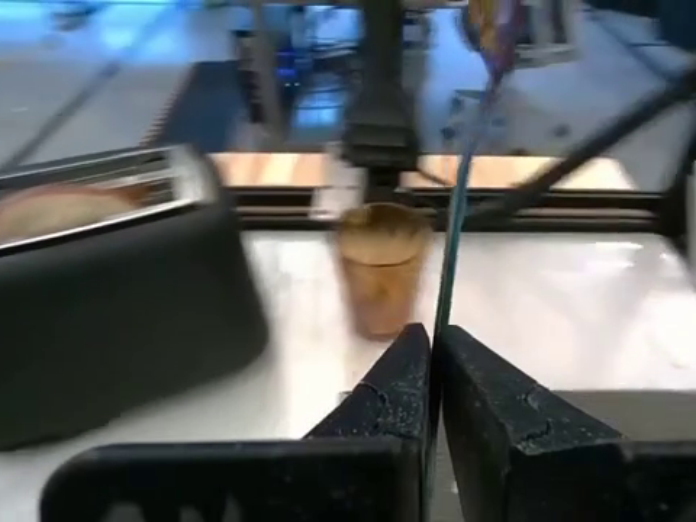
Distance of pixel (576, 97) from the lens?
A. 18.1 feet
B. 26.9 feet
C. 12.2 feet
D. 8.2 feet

D

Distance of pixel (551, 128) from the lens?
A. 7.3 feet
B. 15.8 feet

A

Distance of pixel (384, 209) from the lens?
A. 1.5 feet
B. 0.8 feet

A

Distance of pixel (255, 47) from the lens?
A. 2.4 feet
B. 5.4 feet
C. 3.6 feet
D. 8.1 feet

B

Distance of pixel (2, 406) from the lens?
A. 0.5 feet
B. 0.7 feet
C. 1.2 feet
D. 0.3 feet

C

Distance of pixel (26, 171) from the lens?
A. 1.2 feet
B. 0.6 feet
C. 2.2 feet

A

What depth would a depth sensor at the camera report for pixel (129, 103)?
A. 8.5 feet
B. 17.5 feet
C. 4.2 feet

A

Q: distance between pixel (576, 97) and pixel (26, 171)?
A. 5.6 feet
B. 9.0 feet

B

